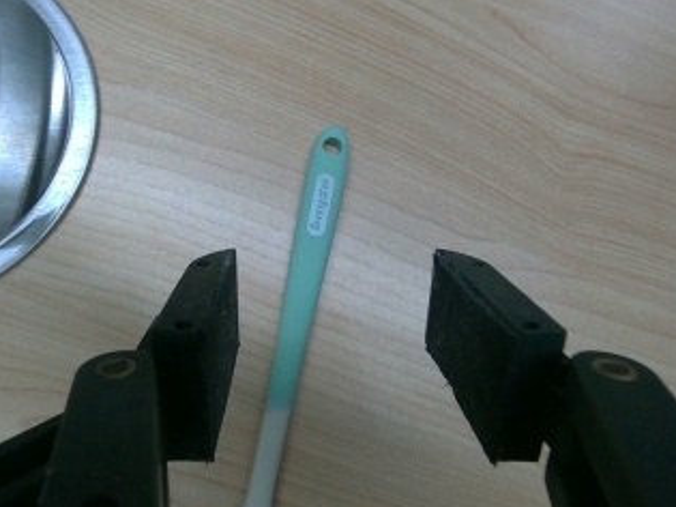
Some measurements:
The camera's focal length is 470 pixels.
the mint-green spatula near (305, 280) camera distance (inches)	6.9
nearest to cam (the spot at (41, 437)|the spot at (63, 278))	spot at (41, 437)
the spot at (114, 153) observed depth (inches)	6.9
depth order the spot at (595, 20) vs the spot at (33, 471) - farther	spot at (595, 20)
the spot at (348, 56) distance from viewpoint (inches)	7.7
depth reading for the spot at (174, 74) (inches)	7.2
